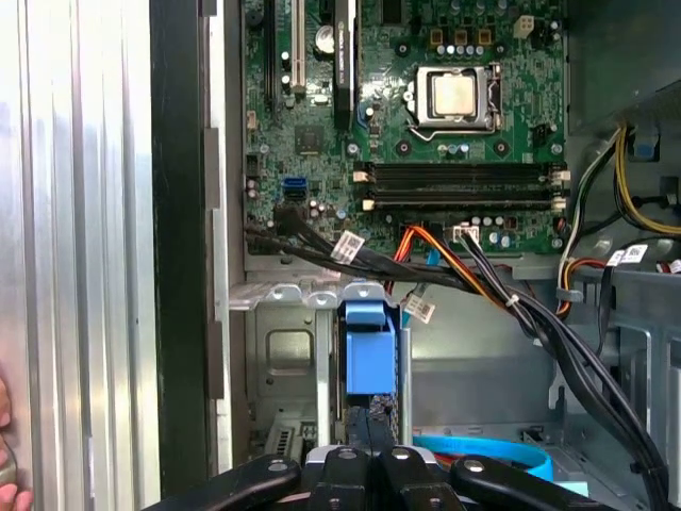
<question>how wide would u say the blue latch is
Round it.</question>
<answer>2 cm</answer>
<question>how long the blue latch is? Round it.</question>
<answer>4 cm</answer>
<question>What's the distance to the motherboard from the camera position?
[a] 19 cm
[b] 32 cm
[c] 55 cm</question>
<answer>[b] 32 cm</answer>
<question>Calculate the distance from the motherboard near 398,114 to the blue latch near 372,338.
[a] 13 cm
[b] 20 cm</question>
<answer>[b] 20 cm</answer>
